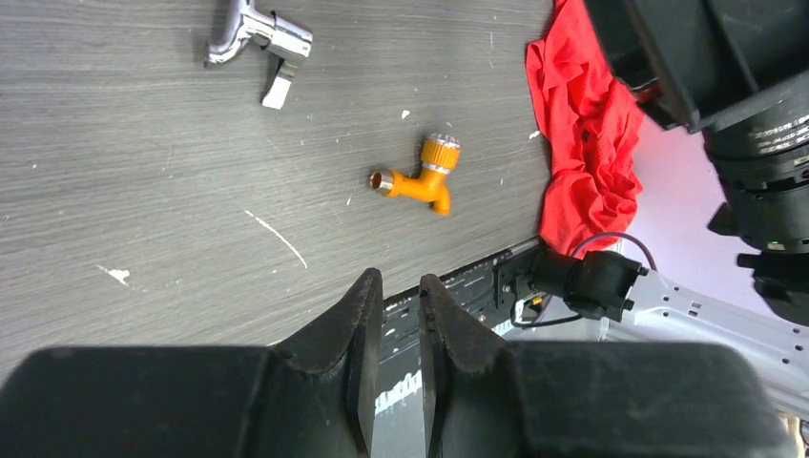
1. Considering only the silver faucet @ (281,37) and the orange faucet @ (425,188), is the silver faucet @ (281,37) in the background or the foreground? Format: JSON
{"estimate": "the foreground"}
2. From the viewpoint of someone looking back toward the camera, is the silver faucet @ (281,37) right of the orange faucet @ (425,188)? Format: JSON
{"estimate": "yes"}
3. Which has fewer pixel columns between it and the image's right edge: the orange faucet @ (425,188) or the silver faucet @ (281,37)? Format: JSON
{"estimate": "the orange faucet"}
4. Moving at the same steady speed straight from the camera, which could the gripper reach last, the orange faucet @ (425,188) or the silver faucet @ (281,37)? Format: JSON
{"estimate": "the orange faucet"}
5. If the items were listed from top to bottom as they appear in the image, would the silver faucet @ (281,37) come after the orange faucet @ (425,188)? Format: JSON
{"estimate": "no"}
